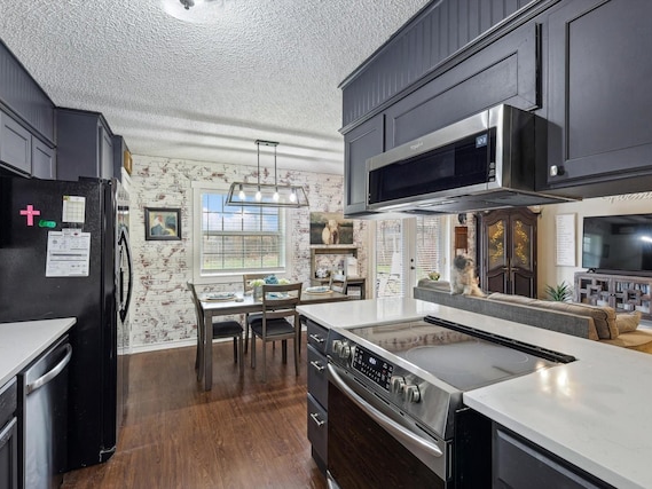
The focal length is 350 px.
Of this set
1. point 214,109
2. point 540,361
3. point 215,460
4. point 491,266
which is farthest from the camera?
point 491,266

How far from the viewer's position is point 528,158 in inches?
49.8

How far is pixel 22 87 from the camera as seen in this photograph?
2.25 m

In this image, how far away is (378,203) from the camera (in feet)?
6.29

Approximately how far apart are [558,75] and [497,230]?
15.7 feet

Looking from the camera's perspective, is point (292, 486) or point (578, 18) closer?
point (578, 18)

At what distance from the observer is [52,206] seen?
203 centimetres

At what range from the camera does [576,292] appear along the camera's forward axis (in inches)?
201

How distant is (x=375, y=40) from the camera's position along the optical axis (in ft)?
6.47

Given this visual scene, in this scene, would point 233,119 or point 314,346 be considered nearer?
point 314,346

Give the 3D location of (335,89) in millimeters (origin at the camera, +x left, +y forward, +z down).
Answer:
(-67, 2586, -1139)

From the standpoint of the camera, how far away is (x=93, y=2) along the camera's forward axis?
162 cm

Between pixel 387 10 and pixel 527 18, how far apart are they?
0.70 m

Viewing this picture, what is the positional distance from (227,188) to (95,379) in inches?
124

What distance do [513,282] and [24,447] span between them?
5846 mm

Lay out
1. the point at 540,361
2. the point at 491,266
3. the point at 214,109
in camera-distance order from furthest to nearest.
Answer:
1. the point at 491,266
2. the point at 214,109
3. the point at 540,361

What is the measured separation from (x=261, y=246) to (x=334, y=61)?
3283 mm

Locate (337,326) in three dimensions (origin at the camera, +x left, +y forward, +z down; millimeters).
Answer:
(-60, 1842, 433)

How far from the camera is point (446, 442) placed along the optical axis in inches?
41.1

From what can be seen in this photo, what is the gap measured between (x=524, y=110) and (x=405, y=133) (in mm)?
715

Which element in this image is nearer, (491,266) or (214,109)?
(214,109)

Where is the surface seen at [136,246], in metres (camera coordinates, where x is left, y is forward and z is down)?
(2.35, 4.36, 0.03)

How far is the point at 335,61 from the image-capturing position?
2.18 meters
